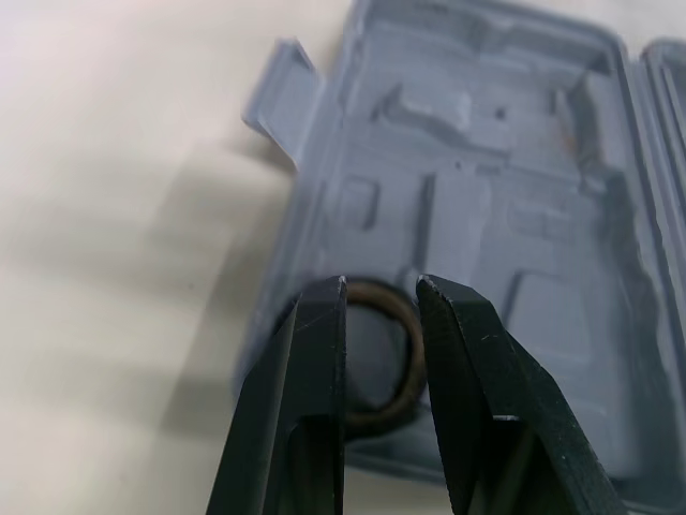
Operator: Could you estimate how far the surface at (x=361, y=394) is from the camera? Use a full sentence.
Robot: The depth of the surface at (x=361, y=394) is 0.108 meters.
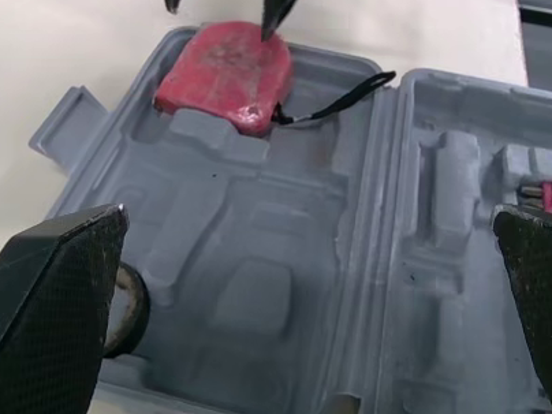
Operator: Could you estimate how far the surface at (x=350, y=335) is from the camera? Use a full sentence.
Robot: The depth of the surface at (x=350, y=335) is 0.192 meters.
